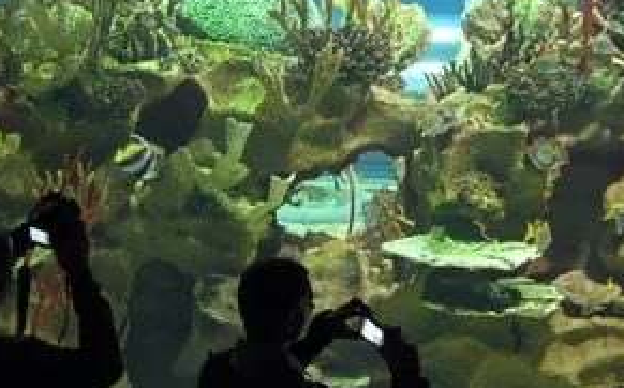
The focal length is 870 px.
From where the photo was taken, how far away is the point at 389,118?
26.0ft

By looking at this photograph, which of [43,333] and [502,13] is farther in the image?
[502,13]

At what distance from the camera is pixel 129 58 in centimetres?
760

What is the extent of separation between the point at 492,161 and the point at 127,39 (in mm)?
3352

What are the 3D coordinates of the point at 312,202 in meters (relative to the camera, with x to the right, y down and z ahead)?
(0.00, 0.14, 14.18)

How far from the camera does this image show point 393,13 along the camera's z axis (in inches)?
355

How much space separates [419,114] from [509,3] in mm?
1786

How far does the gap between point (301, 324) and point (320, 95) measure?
573 centimetres

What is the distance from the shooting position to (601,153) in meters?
7.94

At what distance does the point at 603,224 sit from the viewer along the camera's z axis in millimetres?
7919

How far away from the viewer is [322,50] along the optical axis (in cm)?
777

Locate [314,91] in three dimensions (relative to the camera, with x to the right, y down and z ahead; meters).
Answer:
(0.02, -0.90, 7.64)

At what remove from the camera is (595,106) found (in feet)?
25.3

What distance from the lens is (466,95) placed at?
316 inches

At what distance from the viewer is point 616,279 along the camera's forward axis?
309 inches

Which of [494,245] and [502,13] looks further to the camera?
[502,13]

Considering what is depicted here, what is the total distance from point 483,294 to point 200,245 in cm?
243

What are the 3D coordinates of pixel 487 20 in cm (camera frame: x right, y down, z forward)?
(173, -171, 867)

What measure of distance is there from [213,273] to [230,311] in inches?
16.1

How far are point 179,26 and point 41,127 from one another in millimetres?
1887
